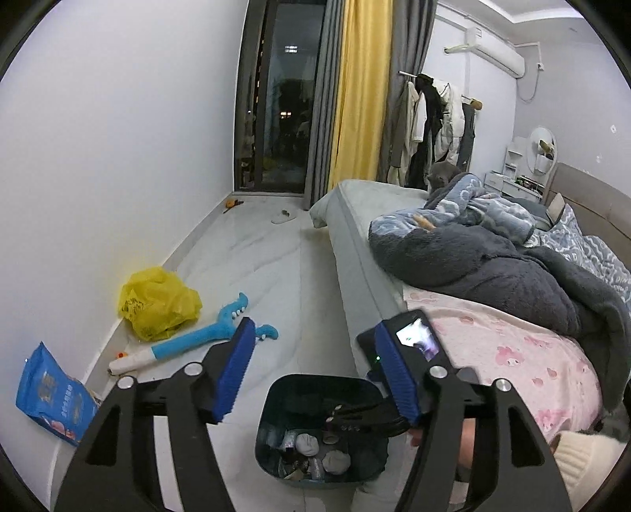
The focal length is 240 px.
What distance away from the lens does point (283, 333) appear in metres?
0.898

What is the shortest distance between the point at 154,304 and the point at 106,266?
0.237m

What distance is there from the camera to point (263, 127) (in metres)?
2.047

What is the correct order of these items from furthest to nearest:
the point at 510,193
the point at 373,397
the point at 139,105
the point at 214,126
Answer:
the point at 510,193 > the point at 214,126 > the point at 139,105 > the point at 373,397

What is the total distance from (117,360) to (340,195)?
1.179 meters

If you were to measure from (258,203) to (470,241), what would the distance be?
2.028m

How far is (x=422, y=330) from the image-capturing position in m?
0.215

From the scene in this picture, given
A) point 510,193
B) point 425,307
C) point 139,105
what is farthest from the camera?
point 510,193

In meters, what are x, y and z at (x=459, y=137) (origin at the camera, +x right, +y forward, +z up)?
(1.284, 1.653, 1.100)

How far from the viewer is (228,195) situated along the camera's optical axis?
2.124 meters

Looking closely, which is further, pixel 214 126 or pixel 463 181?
pixel 214 126

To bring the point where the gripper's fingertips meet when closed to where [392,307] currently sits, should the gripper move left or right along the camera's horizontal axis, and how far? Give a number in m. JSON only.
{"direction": "right", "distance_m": 0.154}

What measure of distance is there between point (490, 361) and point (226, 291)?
105.0 cm

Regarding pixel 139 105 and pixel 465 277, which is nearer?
pixel 465 277

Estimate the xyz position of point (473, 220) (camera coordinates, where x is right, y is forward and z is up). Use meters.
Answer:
(0.539, 0.685, 0.139)

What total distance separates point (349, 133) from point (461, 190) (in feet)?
4.624

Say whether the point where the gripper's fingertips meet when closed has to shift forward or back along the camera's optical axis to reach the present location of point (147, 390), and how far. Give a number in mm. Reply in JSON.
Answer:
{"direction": "back", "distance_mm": 66}

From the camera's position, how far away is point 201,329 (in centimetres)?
79.5

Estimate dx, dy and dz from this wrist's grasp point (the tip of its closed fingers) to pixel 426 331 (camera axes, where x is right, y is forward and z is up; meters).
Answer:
(0.113, 0.086, -0.035)

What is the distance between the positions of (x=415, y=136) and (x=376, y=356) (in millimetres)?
1888

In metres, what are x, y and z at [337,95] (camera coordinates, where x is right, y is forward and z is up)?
(0.192, 1.612, 1.331)

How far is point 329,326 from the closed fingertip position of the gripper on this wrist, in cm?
84.6

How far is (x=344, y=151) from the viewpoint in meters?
1.864

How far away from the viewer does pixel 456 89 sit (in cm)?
151.1

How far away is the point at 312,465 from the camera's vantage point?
1.472 feet

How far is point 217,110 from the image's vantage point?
1487 millimetres

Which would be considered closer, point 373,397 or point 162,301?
point 373,397
